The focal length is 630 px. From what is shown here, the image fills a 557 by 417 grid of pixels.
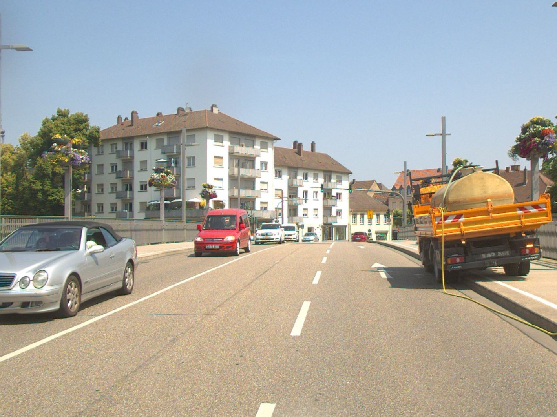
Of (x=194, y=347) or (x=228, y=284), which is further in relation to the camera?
(x=228, y=284)

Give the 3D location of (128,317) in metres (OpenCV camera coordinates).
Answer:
(-2.20, 1.53, 9.47)

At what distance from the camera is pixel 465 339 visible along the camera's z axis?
296 inches

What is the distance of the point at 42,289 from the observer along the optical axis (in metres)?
9.29

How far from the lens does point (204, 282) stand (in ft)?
45.8

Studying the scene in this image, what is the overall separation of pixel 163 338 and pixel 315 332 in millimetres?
1853

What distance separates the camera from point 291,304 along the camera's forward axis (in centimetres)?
1043

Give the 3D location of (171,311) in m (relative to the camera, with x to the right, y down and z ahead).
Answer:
(-1.62, 1.50, 9.76)

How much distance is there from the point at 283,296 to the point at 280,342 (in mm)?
4157

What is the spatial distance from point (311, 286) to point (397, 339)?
5.38 m

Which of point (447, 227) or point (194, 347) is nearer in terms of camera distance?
point (194, 347)

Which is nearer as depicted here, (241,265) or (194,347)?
(194,347)

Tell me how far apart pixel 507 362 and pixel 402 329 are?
1.90m

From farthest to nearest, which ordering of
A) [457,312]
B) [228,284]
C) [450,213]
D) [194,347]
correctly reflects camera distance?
[228,284], [450,213], [457,312], [194,347]

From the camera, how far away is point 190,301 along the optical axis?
11.0 metres

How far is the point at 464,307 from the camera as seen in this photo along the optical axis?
1025cm

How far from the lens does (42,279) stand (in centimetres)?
961

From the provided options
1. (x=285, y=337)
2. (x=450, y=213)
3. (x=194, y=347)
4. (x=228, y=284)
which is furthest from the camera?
(x=228, y=284)

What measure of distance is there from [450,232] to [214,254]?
1319 centimetres

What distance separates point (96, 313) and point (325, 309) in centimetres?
356

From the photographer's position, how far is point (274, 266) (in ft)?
58.5

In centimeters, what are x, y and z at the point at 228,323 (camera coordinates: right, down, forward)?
(-67, 148, 859)

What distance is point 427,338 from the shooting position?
754 centimetres
